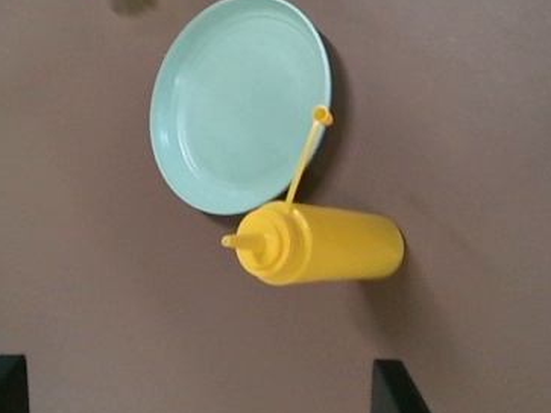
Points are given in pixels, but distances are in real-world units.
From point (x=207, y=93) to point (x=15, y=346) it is 392 mm.
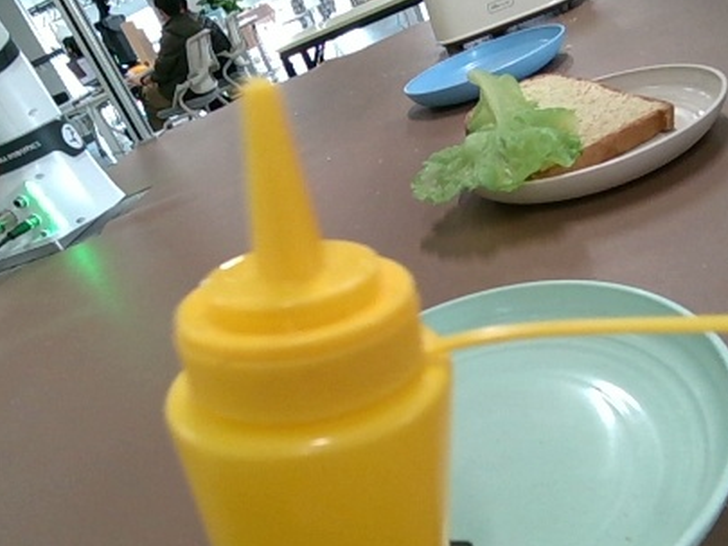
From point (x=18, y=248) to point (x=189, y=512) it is 818 mm.
